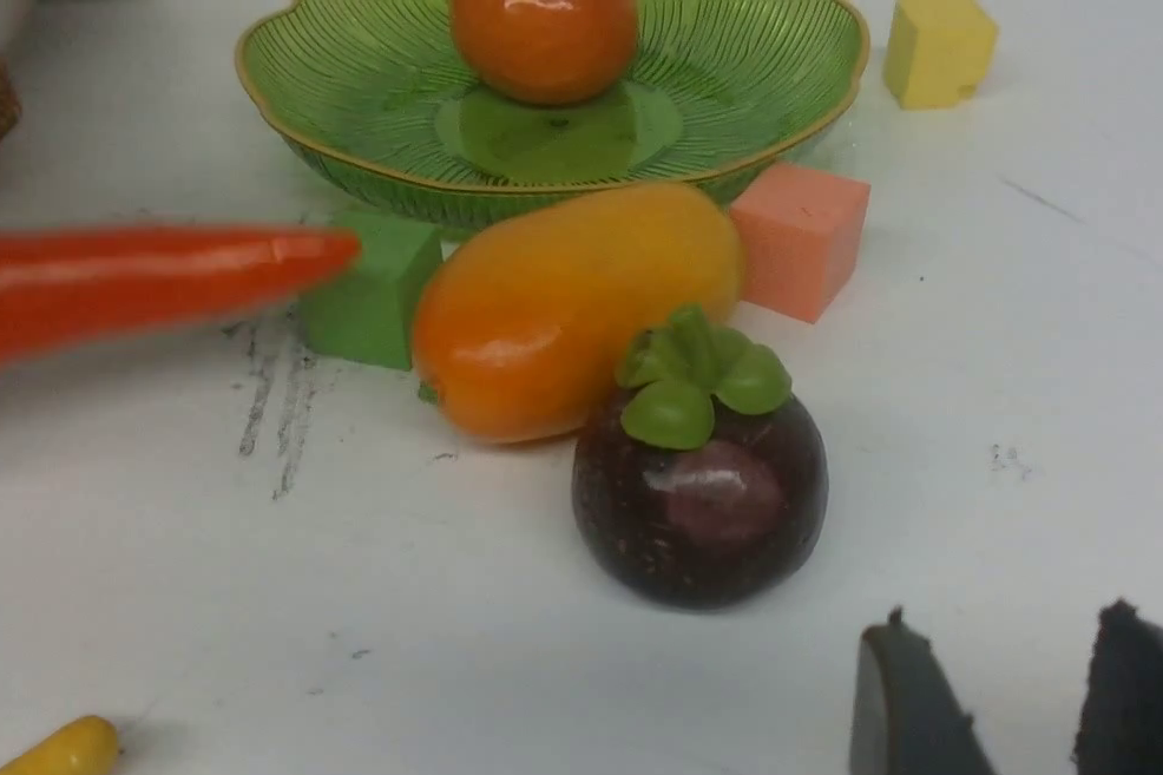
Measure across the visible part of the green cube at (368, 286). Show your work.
Physical span ≈ 4.8 cm
Opposite edges: (347, 359), (390, 214)
Span in the image = √((390 - 347)² + (359 - 214)²) = 151 px
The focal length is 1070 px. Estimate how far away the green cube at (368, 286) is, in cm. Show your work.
Depth = focal length × physical span / span in the image = 1070 × 4.8 / 151 = 34.0 cm
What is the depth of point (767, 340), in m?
0.355
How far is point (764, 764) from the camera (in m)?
0.241
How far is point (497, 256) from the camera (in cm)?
29.0
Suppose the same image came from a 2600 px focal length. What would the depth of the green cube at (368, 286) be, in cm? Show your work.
Depth = focal length × physical span / span in the image = 2600 × 4.8 / 151 = 82.6 cm
